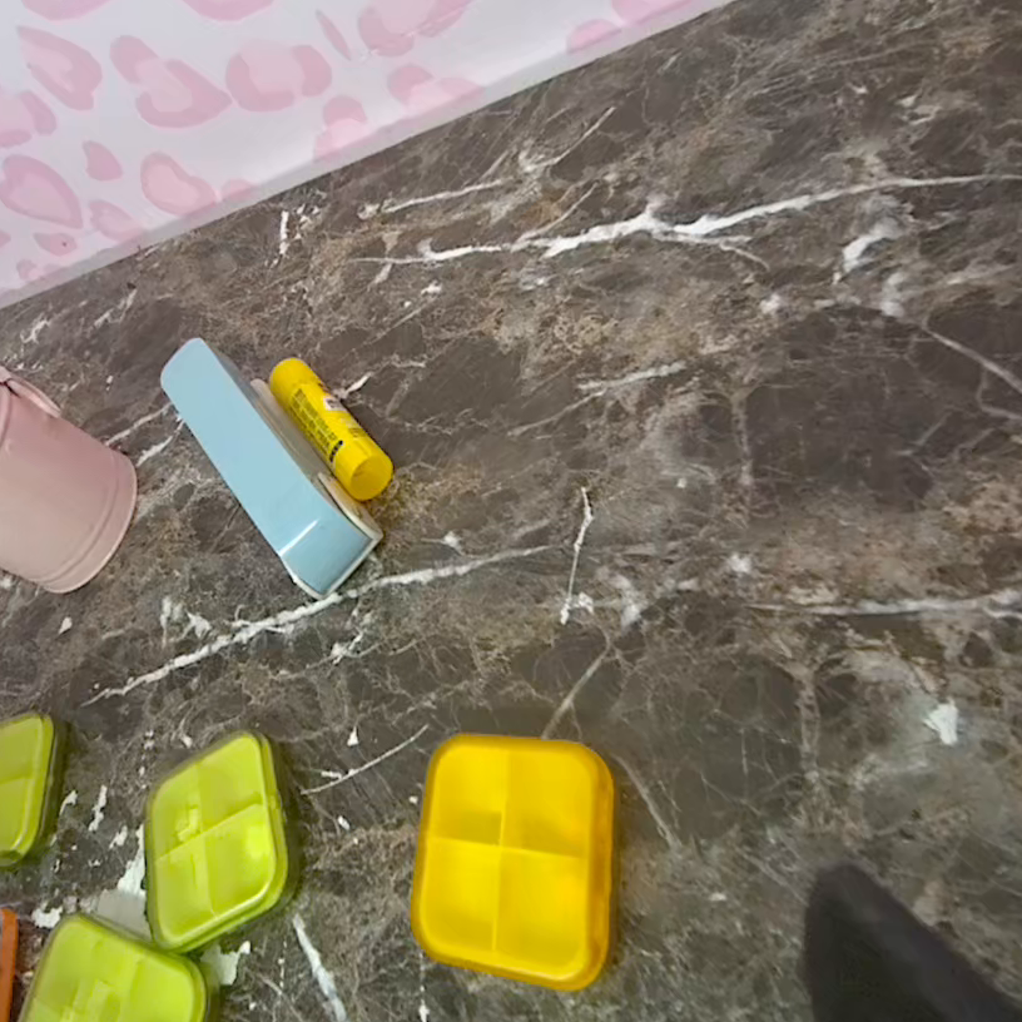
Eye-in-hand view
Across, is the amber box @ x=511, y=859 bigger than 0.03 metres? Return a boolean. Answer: True
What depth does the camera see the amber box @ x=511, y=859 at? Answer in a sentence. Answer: The amber box @ x=511, y=859 sits 0.287 metres from the camera.
